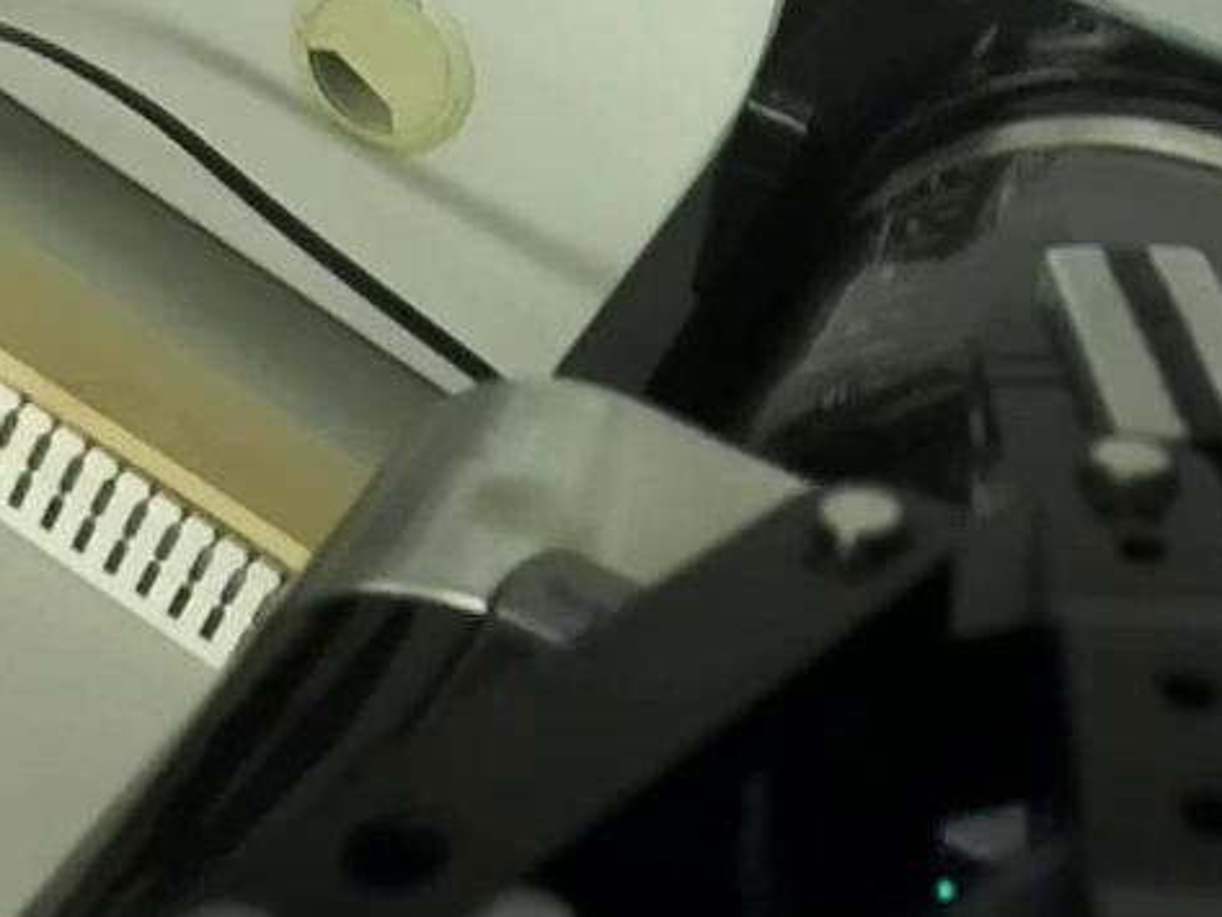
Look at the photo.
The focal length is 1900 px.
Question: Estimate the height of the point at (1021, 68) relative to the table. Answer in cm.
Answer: 5.2 cm.

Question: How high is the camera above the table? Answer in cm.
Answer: 43.9 cm.

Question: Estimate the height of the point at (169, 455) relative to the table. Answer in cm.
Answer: 0.0 cm.

